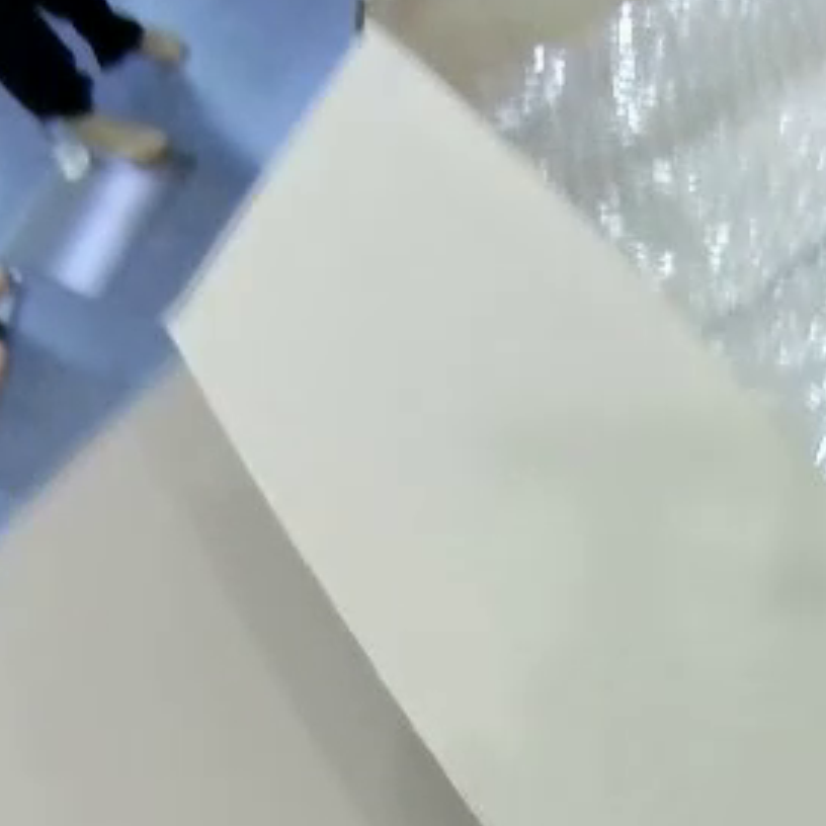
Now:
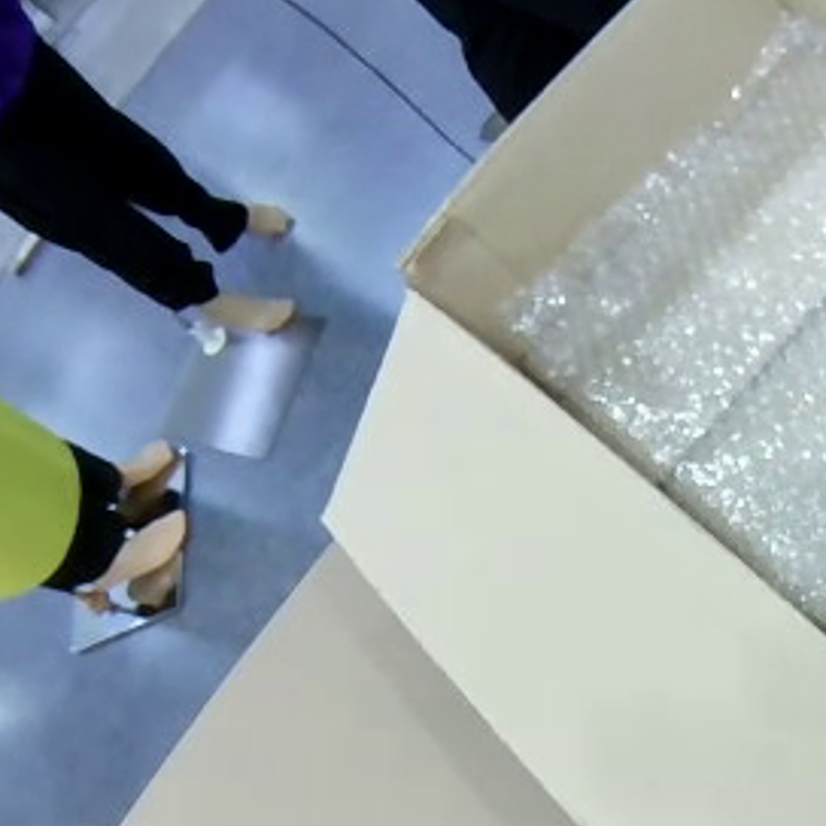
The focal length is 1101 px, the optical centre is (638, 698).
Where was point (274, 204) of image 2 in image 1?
[173, 31]
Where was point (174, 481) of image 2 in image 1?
[1, 309]
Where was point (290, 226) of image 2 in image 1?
[183, 55]
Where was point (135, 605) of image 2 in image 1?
out of view
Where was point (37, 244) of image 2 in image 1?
out of view
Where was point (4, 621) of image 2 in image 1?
out of view
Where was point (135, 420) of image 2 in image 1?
out of view
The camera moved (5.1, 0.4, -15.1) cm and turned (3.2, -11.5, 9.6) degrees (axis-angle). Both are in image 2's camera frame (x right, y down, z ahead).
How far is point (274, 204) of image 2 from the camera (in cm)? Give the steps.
In image 1: (173, 31)
Lens distortion: too large to triangulate
Depth ≈ 217.4 cm
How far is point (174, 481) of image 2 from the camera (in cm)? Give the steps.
In image 1: (1, 309)
Lens distortion: too large to triangulate
Depth ≈ 204.1 cm
